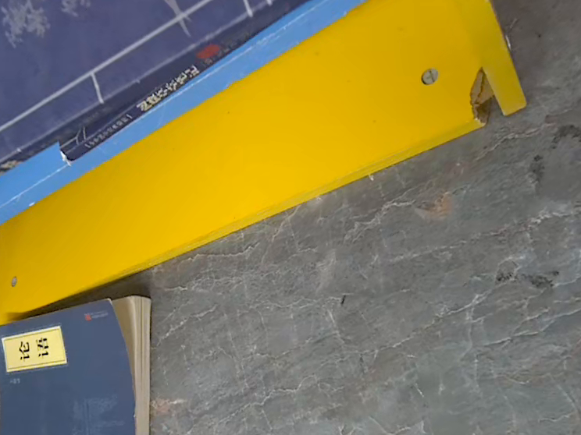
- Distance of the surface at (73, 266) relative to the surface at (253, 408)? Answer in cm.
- ~22.4cm.
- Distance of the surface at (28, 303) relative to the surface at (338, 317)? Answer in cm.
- ~32.2cm.
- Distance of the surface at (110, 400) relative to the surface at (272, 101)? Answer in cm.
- ~24.5cm.
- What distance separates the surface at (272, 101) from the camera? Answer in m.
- ~0.387m.
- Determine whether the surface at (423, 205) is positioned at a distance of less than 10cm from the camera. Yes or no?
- No.
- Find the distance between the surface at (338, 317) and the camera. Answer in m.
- ~0.329m.
